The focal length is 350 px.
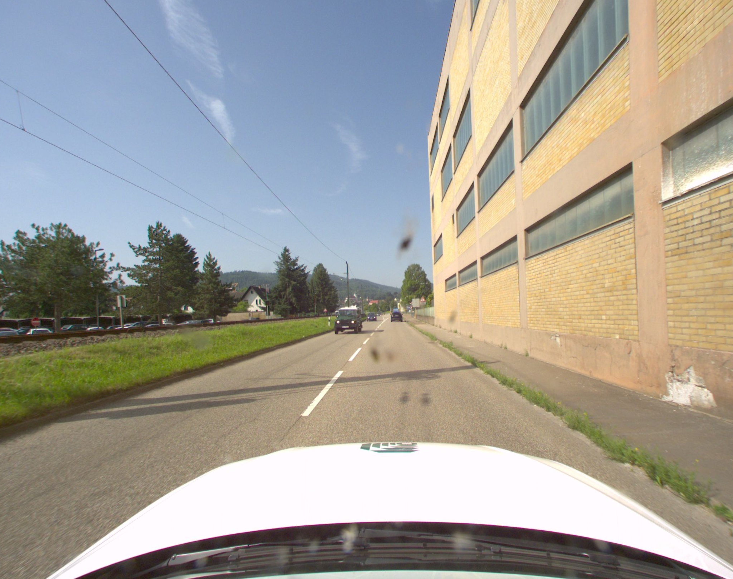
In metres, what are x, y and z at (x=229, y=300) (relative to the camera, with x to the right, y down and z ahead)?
(-19.09, 1.68, 49.88)

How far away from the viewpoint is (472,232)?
16.9m

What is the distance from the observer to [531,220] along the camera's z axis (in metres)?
9.72

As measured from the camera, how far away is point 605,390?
5600mm

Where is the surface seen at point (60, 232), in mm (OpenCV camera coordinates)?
(-22357, -4050, 27000)

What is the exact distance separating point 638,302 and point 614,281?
75cm

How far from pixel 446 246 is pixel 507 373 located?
18.5m

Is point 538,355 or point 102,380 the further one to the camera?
point 538,355

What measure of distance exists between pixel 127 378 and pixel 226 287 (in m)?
47.3

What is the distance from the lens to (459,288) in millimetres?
20481

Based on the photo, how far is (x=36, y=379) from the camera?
6.44 metres

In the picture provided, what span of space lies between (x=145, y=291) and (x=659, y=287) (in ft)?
139

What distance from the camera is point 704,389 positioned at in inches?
167

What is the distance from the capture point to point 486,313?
1467 centimetres

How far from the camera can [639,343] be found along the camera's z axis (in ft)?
17.7

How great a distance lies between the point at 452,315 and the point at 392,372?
51.9 feet

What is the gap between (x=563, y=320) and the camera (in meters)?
7.91

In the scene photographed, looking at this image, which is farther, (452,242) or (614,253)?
(452,242)

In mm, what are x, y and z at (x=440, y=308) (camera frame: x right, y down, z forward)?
(6389, 1632, 29233)

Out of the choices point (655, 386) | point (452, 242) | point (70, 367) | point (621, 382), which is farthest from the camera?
point (452, 242)

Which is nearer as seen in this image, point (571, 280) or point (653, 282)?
point (653, 282)

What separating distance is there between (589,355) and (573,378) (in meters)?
0.64

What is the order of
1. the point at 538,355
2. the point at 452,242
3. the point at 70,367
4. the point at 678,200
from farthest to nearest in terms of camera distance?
the point at 452,242
the point at 538,355
the point at 70,367
the point at 678,200
